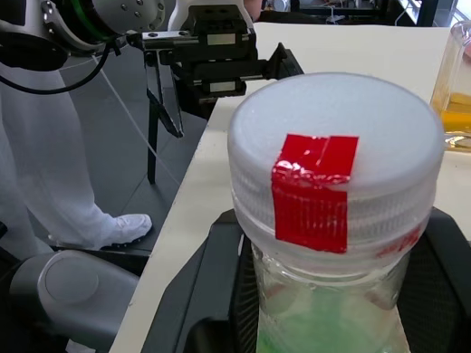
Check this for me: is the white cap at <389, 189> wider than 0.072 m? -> no
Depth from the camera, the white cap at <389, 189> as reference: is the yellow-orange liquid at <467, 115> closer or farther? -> farther
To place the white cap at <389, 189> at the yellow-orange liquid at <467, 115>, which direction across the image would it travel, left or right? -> right
